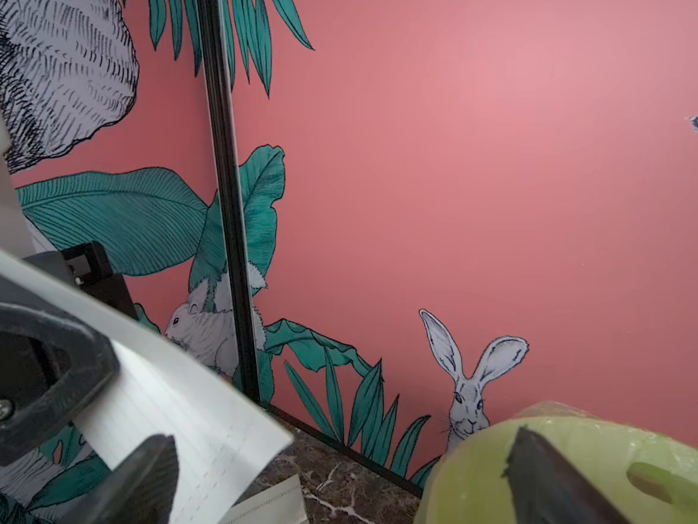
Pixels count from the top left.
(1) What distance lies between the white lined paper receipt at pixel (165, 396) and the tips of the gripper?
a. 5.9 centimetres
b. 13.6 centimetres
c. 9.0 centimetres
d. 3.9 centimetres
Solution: a.
